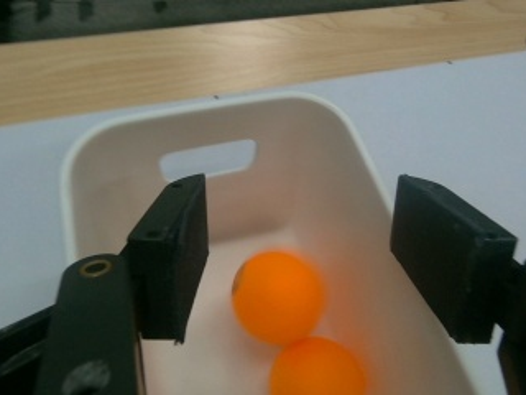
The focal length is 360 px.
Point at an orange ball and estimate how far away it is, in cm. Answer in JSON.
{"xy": [278, 293], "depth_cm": 15.2}
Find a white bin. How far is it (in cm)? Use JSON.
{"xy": [299, 196], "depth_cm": 18.3}
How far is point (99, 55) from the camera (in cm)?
29.0
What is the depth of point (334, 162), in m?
0.143
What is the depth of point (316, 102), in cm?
13.4
